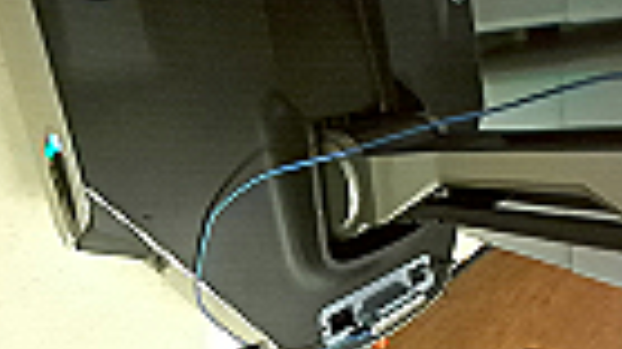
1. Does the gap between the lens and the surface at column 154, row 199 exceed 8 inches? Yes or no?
Yes.
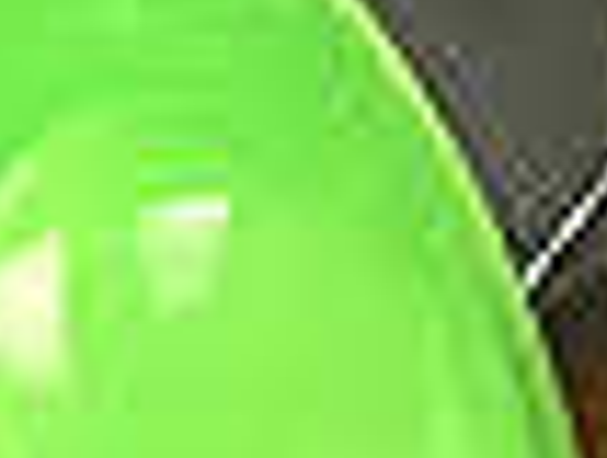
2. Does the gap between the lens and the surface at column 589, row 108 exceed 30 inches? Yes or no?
No.
